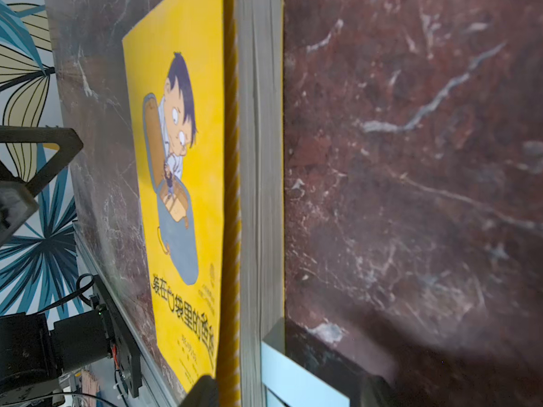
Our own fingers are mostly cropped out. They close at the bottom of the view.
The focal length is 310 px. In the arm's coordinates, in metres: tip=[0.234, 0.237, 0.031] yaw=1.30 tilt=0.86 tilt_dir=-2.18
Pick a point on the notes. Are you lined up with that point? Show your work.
Notes: pixel (306, 392)
Spot straight below the gripper: (344, 352)
Error right in the picture ≈ -0.009 m
Error up in the picture ≈ -0.016 m
Picture right, in the arm's axes = (cos(yaw), sin(yaw)) = (cos(1.30), sin(1.30)) = (0.267, 0.964)
Picture up, in the arm's axes = (-sin(yaw), cos(yaw)) = (-0.964, 0.267)
Move = error right × picture right + error up × picture up = -0.009 × (0.267, 0.964) + (-0.016) × (-0.964, 0.267) = (0.013, -0.013) m
Target = tip + move = (0.234, 0.237) + (0.013, -0.013) = (0.247, 0.224) m
Distance to move = √(0.013² + (-0.013)²) = 0.018 m
Lined up (within 0.02 m)? 0.018 < 0.02, so yes
